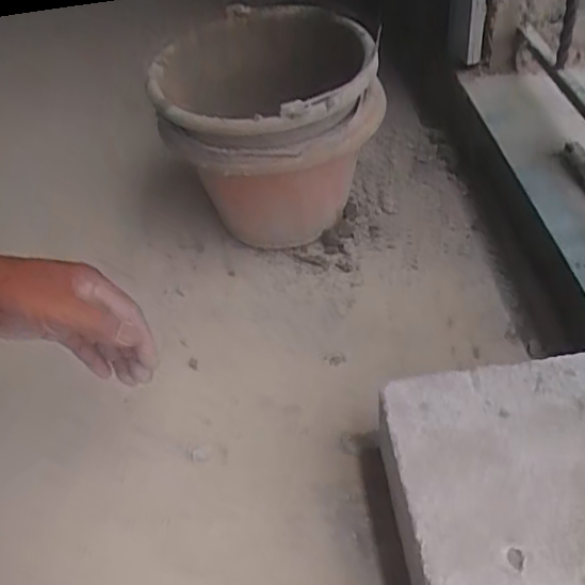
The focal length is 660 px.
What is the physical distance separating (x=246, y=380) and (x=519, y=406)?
28.3cm

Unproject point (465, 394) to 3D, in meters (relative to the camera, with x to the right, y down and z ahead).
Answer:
(0.134, 0.080, 0.510)

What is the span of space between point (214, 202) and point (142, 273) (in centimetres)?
13.0

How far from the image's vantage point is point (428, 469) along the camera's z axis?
1.566 feet

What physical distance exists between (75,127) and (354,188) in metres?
0.382

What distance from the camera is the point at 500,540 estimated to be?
0.441m

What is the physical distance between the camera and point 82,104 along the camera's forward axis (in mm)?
862

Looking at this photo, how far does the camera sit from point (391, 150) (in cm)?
87.4

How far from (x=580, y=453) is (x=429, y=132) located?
0.548 metres

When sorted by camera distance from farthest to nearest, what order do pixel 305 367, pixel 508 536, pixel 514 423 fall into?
1. pixel 305 367
2. pixel 514 423
3. pixel 508 536

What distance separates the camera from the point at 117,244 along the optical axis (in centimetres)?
85.9

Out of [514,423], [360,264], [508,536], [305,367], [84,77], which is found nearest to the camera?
[508,536]

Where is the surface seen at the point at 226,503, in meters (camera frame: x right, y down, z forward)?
(-0.059, 0.187, 0.584)

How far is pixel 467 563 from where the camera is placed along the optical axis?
1.424ft

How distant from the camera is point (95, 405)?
0.664m

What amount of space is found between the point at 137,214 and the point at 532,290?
0.485 m

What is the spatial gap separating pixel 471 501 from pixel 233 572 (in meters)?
0.211

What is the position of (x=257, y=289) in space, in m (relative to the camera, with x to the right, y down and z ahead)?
(-0.041, -0.004, 0.771)

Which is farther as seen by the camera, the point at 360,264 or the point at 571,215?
the point at 360,264

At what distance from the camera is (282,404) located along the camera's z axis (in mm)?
650

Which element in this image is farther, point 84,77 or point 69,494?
point 84,77

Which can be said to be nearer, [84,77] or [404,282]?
[404,282]

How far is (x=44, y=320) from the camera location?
0.451 metres
